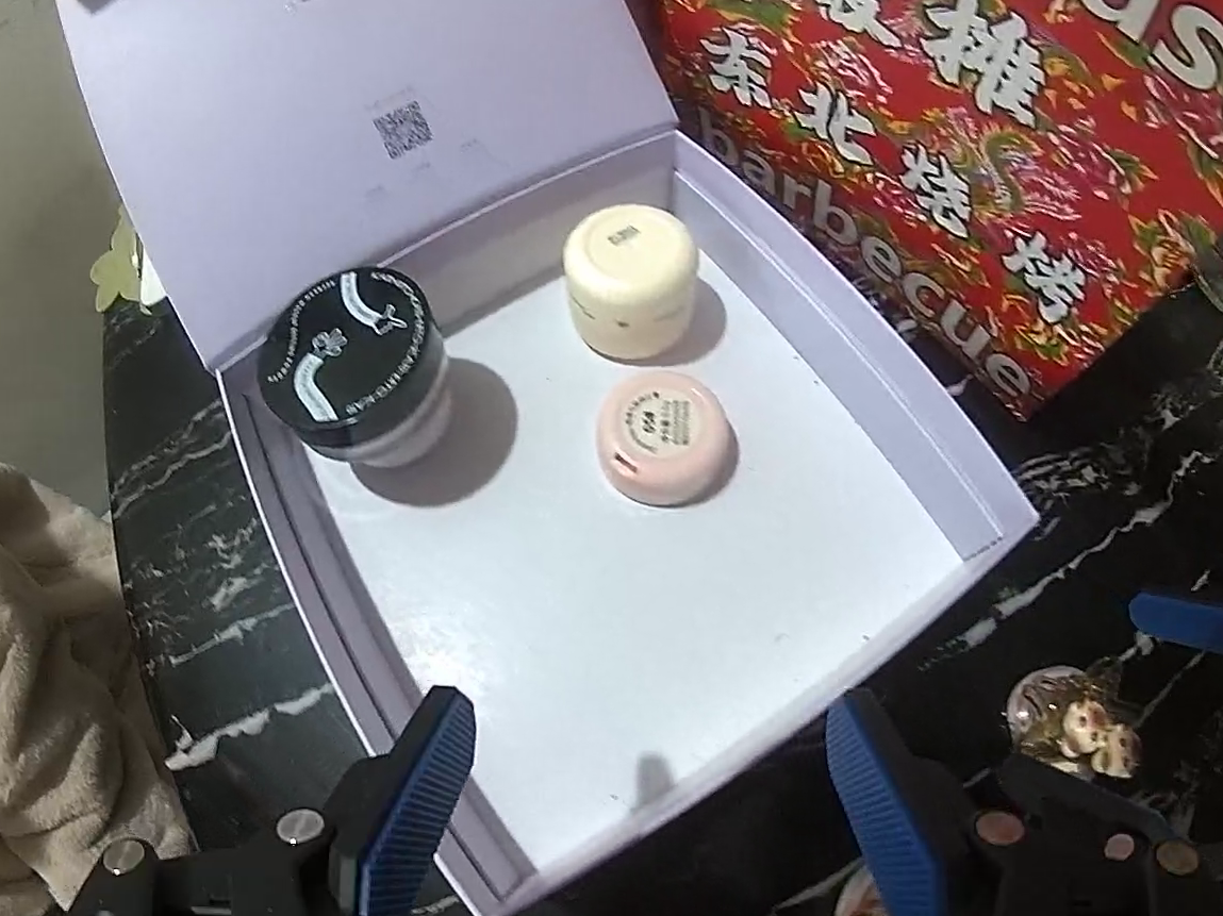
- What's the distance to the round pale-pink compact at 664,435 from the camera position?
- Close to 23.9 cm.
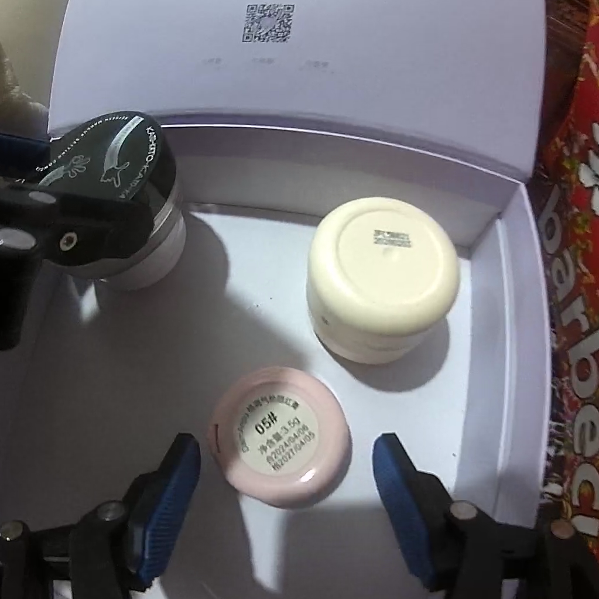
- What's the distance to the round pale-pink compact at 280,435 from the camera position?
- Close to 12.0 cm.
